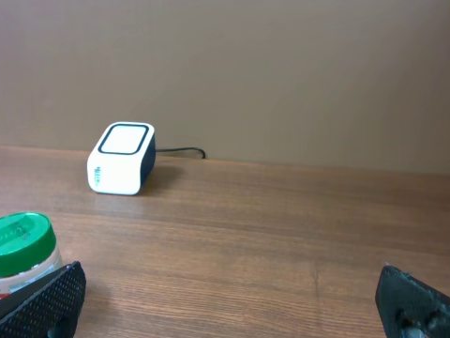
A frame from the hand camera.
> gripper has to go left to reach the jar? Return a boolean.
True
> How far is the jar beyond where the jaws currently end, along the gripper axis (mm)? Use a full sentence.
For the fingertips to be even with the jar, the arm must advance 125 millimetres.
